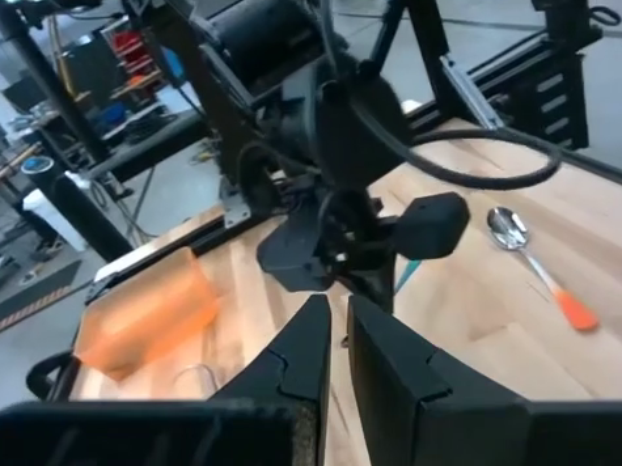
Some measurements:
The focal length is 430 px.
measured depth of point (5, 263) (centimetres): 414
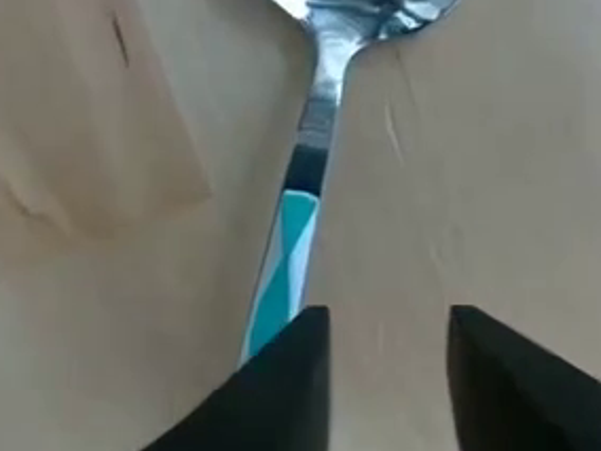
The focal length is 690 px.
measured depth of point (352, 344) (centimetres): 13
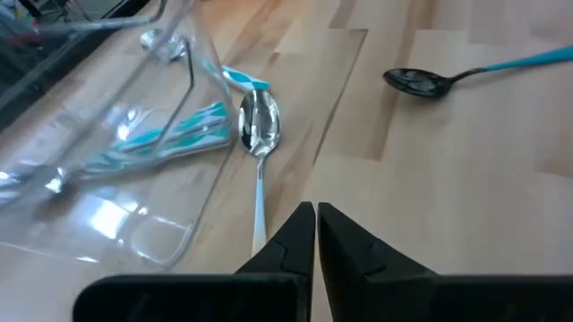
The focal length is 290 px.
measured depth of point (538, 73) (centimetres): 21
